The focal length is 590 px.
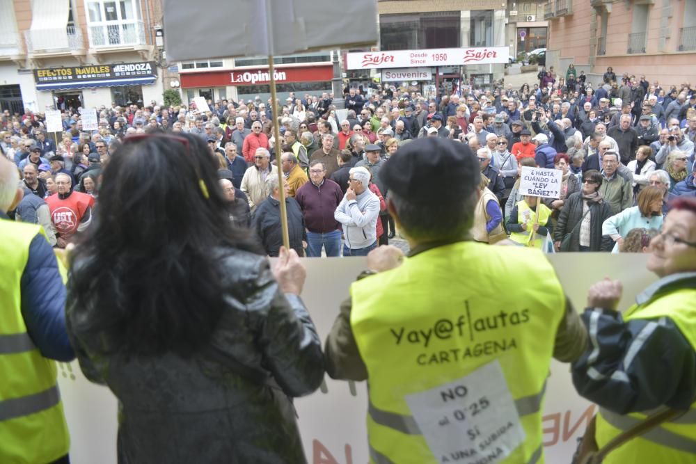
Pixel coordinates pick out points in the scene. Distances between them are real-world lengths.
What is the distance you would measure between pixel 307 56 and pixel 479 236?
27096mm

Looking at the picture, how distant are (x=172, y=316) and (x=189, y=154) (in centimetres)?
42

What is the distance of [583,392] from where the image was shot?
5.74 feet

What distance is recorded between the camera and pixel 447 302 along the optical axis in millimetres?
1474

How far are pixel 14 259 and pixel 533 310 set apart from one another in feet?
4.80

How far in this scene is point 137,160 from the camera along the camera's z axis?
1.44 m

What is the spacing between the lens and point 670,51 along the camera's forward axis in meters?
24.4

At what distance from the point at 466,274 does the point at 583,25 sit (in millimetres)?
36670

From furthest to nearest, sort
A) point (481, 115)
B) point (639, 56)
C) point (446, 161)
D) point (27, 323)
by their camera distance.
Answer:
1. point (639, 56)
2. point (481, 115)
3. point (27, 323)
4. point (446, 161)

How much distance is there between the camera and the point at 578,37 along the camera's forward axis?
114 feet

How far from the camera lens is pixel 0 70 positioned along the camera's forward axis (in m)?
29.7

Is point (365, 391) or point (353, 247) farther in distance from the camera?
point (353, 247)

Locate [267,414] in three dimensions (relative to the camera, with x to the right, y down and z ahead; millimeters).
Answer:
(-221, 502, 1628)

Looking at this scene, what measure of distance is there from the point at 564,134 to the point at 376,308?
33.2 ft

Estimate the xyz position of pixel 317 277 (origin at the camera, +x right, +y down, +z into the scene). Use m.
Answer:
(-0.13, 0.19, 2.50)

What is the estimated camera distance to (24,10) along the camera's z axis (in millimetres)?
29375

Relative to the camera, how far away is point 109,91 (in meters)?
28.2

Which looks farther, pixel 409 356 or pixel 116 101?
pixel 116 101

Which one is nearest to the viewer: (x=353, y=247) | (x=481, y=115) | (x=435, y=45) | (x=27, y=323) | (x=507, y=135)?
(x=27, y=323)

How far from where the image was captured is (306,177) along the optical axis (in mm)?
7438

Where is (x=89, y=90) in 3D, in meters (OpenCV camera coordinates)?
(-12.35, -6.75, 28.28)

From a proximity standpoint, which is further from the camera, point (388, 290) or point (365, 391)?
point (365, 391)

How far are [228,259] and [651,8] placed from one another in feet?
99.8
